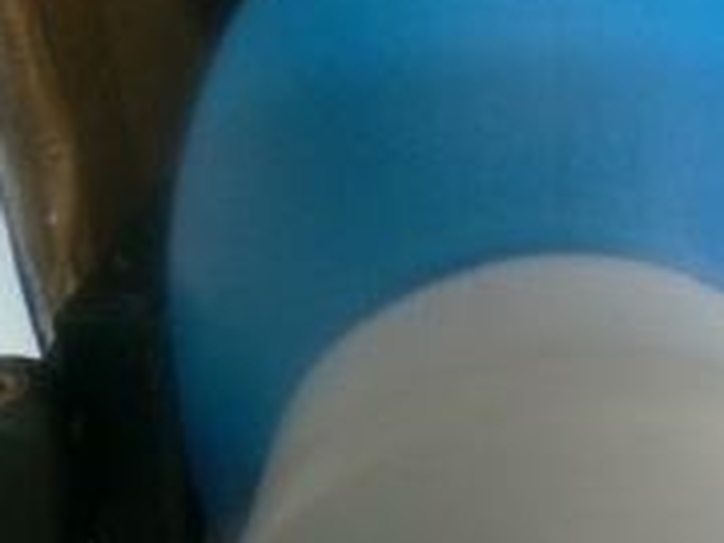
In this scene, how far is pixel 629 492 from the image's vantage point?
0.166 feet

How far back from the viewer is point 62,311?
8.3 centimetres

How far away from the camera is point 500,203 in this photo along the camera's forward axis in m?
0.071

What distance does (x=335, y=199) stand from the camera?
7.4cm

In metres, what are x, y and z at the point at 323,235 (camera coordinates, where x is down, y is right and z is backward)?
(-0.003, -0.003, -0.075)

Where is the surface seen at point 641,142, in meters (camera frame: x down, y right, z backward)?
(-0.011, 0.023, -0.071)

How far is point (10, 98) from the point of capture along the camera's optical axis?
7.8cm

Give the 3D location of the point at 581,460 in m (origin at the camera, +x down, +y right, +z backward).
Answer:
(0.011, 0.013, -0.052)

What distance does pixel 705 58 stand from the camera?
71 mm

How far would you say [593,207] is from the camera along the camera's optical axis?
7.1 centimetres

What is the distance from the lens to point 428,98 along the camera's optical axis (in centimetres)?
7.2

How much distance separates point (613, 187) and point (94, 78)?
0.051 m

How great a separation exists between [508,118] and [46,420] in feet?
0.159

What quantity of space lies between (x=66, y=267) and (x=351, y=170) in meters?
0.029

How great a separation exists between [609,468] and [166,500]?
2.08 inches

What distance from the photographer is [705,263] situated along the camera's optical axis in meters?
0.072

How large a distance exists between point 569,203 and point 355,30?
23 mm
